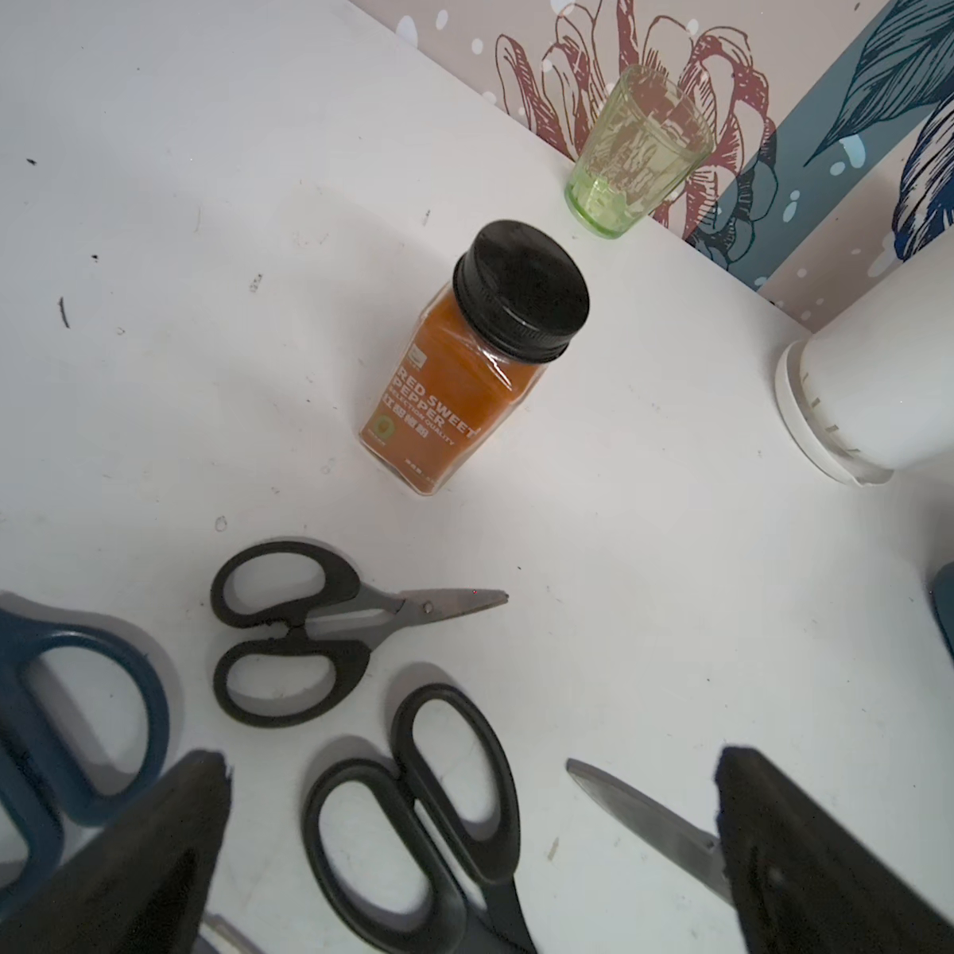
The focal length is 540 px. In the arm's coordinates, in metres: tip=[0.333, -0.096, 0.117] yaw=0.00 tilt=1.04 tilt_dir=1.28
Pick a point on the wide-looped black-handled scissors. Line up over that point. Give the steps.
Wide-looped black-handled scissors: pixel (486, 856)
Where the gripper would land: (334, 775)
Offset right in the picture ≈ 0.055 m
Offset up in the picture ≈ -0.023 m
Picture right, in the arm's axes = (cos(yaw), sin(yaw)) = (cos(0.00), sin(0.00)) = (1.000, 0.000)
Picture up, in the arm's axes = (-sin(yaw), cos(yaw)) = (0.000, 1.000)
Move = offset right · picture right + offset up · picture up = 0.055 · (1.000, 0.000) + (-0.023) · (0.000, 1.000) = (0.055, -0.023) m
Target = tip + move = (0.333, -0.096) + (0.055, -0.023) = (0.388, -0.119) m
Distance to move = √(0.055² + (-0.023)²) = 0.060 m
Lined up to begin with (within 0.02 m)? 0.060 ≥ 0.02, so no
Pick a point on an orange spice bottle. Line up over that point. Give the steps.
Orange spice bottle: pixel (502, 319)
Where the gripper would land: (334, 775)
Offset right in the picture ≈ 0.012 m
Offset up in the picture ≈ 0.111 m
Picture right, in the arm's axes = (cos(yaw), sin(yaw)) = (cos(0.00), sin(0.00)) = (1.000, 0.000)
Picture up, in the arm's axes = (-sin(yaw), cos(yaw)) = (0.000, 1.000)
Move = offset right · picture right + offset up · picture up = 0.012 · (1.000, 0.000) + 0.111 · (0.000, 1.000) = (0.012, 0.111) m
Target = tip + move = (0.333, -0.096) + (0.012, 0.111) = (0.345, 0.015) m
Distance to move = √(0.012² + 0.111²) = 0.112 m
Lined up to begin with (within 0.02 m)? 0.112 ≥ 0.02, so no
